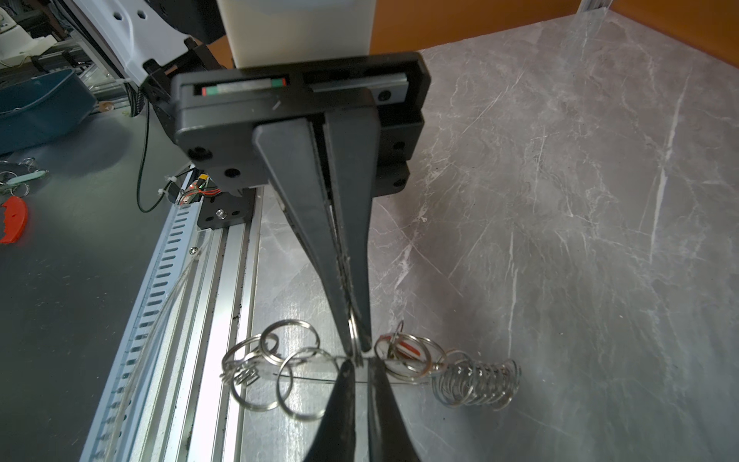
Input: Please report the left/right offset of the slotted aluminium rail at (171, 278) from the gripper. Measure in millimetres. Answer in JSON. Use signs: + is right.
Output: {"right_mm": -216}
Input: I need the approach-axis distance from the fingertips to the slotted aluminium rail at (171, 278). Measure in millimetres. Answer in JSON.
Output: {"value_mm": 182}
